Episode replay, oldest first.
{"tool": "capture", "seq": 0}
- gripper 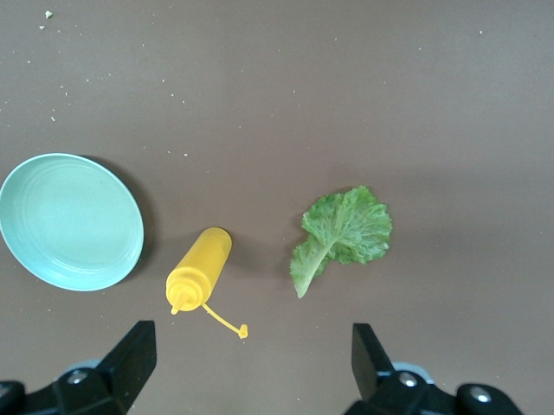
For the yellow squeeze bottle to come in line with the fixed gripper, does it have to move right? yes
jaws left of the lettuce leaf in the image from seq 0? yes
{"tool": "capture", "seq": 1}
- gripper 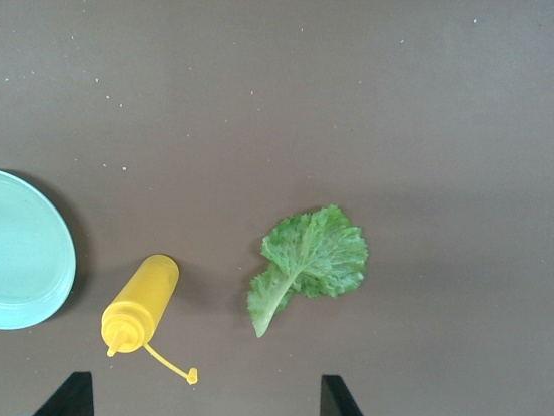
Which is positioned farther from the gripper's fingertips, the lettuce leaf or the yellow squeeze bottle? the lettuce leaf
